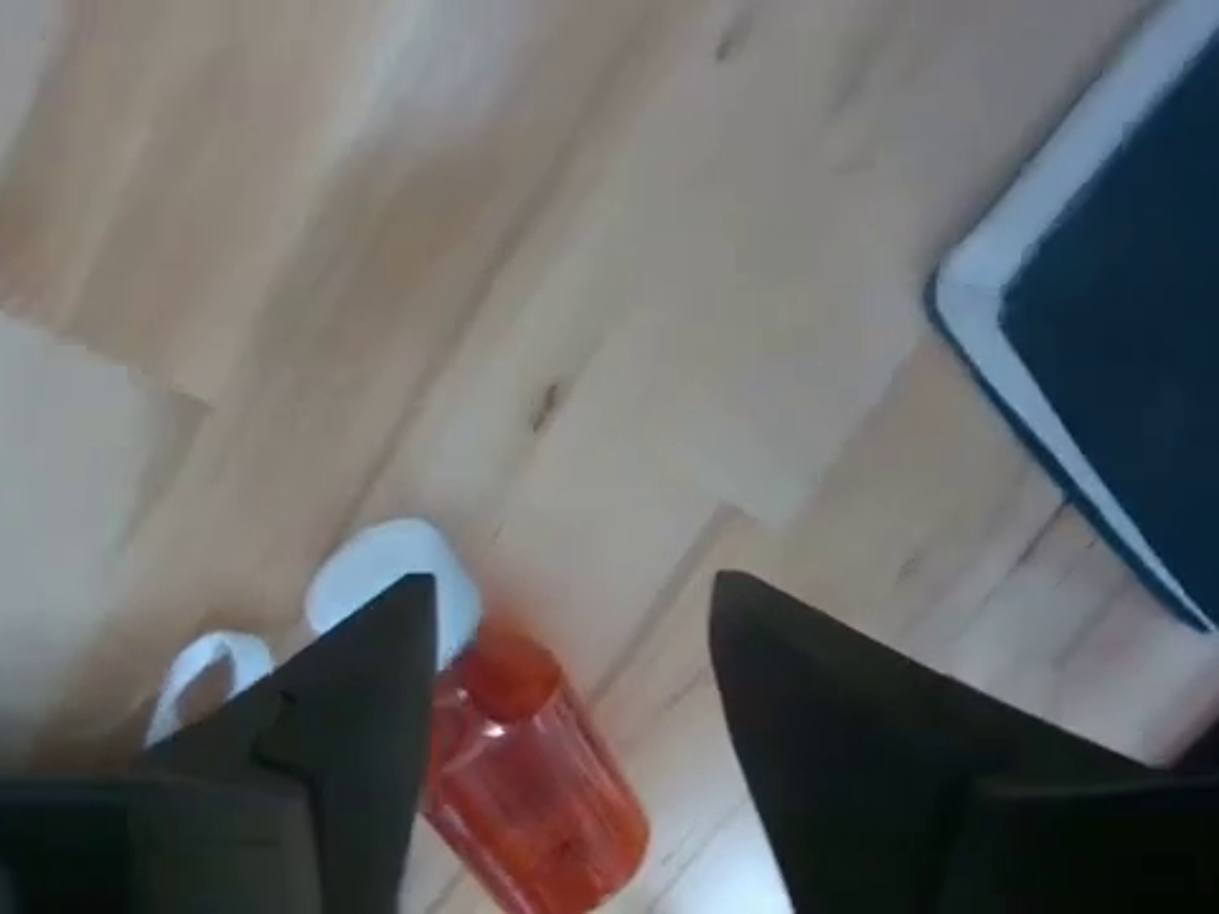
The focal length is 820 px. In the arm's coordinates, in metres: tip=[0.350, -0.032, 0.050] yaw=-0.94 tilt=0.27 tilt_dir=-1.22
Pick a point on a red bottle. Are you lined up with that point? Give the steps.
Red bottle: pixel (537, 765)
Where the gripper would land: (464, 418)
Error right in the picture ≈ 0.010 m
Error up in the picture ≈ -0.076 m
Picture right, in the arm's axes = (cos(yaw), sin(yaw)) = (cos(-0.94), sin(-0.94)) = (0.590, -0.808)
Picture up, in the arm's axes = (-sin(yaw), cos(yaw)) = (0.808, 0.590)
Move = error right × picture right + error up × picture up = 0.010 × (0.590, -0.808) + (-0.076) × (0.808, 0.590) = (-0.056, -0.053) m
Goal = tip + move = (0.350, -0.032) + (-0.056, -0.053) = (0.294, -0.085) m
Length of the move = √((-0.056)² + (-0.053)²) = 0.077 m
Lined up (within 0.02 m)? 0.077 ≥ 0.02, so no
